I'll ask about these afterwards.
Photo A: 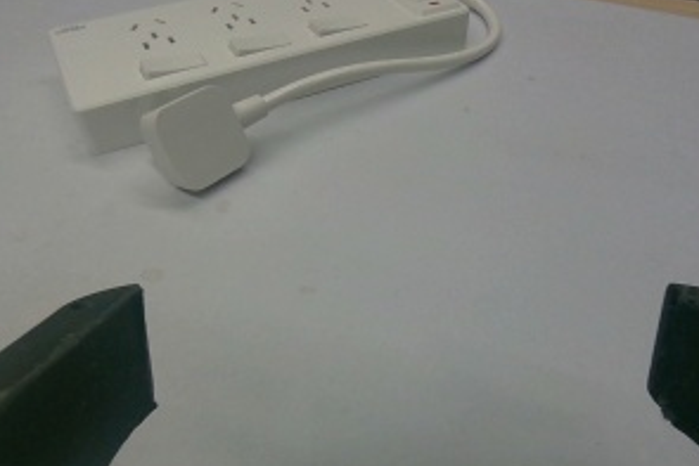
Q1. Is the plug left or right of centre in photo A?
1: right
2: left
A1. 2

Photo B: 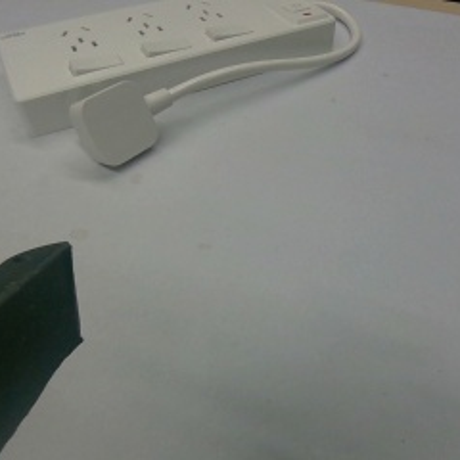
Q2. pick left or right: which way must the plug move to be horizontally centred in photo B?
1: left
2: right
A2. 2

